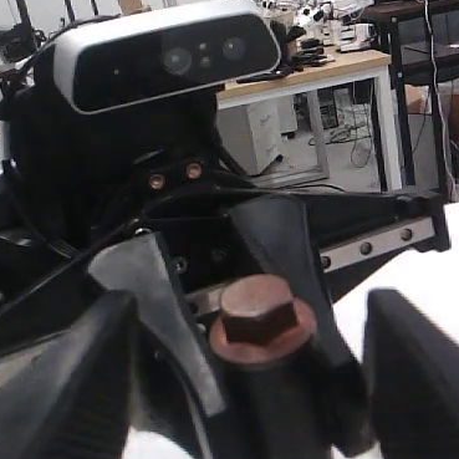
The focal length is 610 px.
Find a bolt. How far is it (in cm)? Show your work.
Location: (256, 305)
Edge pixels: (220, 316), (294, 305)
Span in the image = sqrt((294 - 220)**2 + (316 - 305)**2) = 75 px
Physical span ~ 1.5 cm
Depth = focal length * physical span / span in the image = 610 * 1.5 / 75 = 12.2 cm
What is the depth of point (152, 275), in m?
0.16
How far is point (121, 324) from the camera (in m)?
0.10
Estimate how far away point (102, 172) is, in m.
0.22
